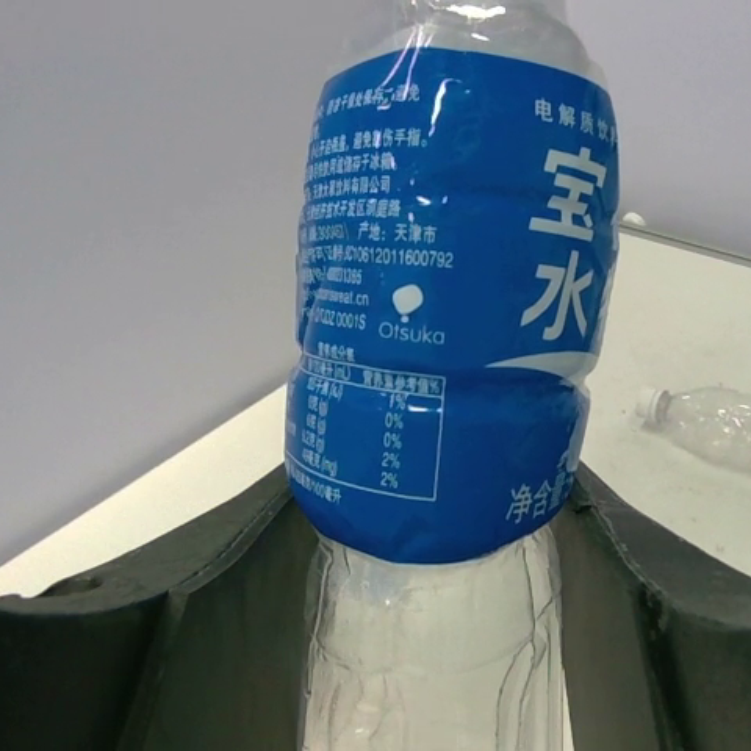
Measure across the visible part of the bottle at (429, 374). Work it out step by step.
Real size ≈ 4.3 cm
Edges: (297, 365), (582, 386)
Size in pixels = √((582 − 297)² + (386 − 365)²) = 286 px
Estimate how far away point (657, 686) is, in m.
0.064
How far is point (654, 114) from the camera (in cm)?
93.3
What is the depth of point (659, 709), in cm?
6.3
